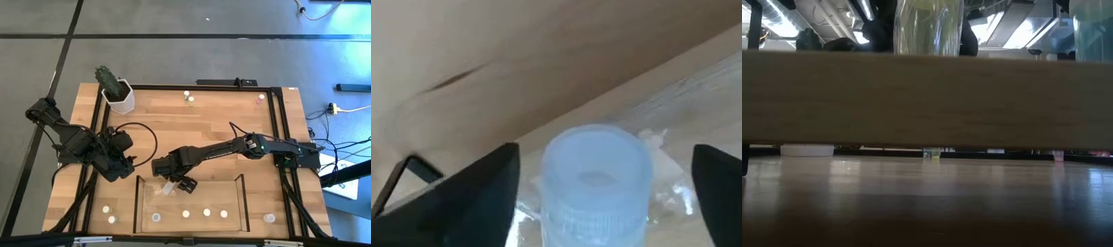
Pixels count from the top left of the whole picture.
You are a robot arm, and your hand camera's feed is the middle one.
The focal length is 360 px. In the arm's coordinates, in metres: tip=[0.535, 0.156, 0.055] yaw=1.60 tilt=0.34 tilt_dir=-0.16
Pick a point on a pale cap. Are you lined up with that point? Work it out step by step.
Pale cap: at (594, 201)
Where the gripper would land: (610, 156)
Offset right in the image ≈ -0.004 m
Offset up in the image ≈ -0.001 m
Image right, in the arm's axes = (cos(yaw), sin(yaw)) = (cos(1.60), sin(1.60)) = (-0.029, 1.000)
Image up, in the arm's axes = (-sin(yaw), cos(yaw)) = (-1.000, -0.029)
Move = offset right × image right + offset up × image up = -0.004 × (-0.029, 1.000) + (-0.001) × (-1.000, -0.029) = (0.001, -0.004) m
Target = tip + move = (0.535, 0.156) + (0.001, -0.004) = (0.536, 0.152) m
Length of the move = √(0.001² + (-0.004)²) = 0.004 m
Lined up (within 0.02 m)? 0.004 < 0.02, so yes
